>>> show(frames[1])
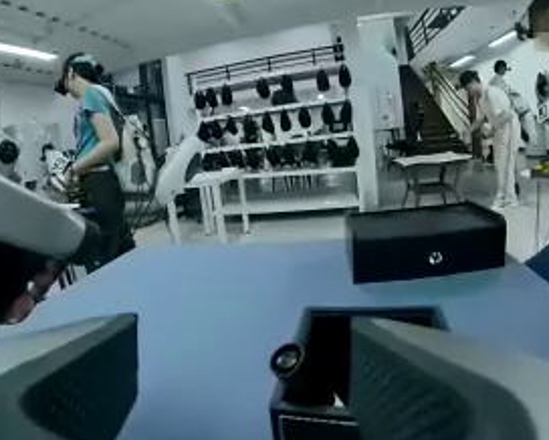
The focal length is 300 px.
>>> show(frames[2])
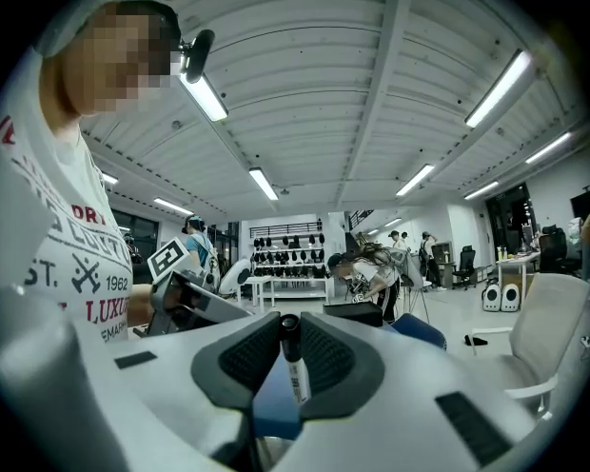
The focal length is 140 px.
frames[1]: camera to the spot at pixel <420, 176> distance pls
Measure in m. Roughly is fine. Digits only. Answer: 3.4
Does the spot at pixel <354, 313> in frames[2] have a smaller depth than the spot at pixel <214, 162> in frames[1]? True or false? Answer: true
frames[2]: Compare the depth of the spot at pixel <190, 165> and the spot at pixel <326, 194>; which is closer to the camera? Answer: spot at pixel <190, 165>
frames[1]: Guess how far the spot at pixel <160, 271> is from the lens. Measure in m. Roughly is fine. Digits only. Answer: 0.6
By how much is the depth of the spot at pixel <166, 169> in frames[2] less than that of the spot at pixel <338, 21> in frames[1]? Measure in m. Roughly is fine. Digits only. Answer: 1.2
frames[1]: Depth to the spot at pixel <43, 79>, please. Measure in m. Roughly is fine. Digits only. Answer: 3.7
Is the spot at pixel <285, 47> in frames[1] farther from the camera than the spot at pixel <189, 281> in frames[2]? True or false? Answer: true
